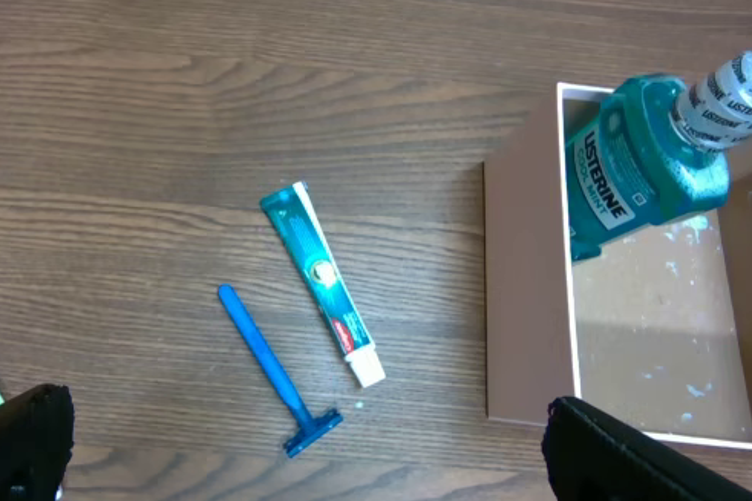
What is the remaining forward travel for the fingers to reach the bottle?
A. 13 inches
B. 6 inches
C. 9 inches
B
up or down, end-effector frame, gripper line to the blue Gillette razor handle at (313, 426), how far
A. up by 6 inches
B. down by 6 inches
B
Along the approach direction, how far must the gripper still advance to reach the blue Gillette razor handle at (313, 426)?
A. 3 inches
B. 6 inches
B
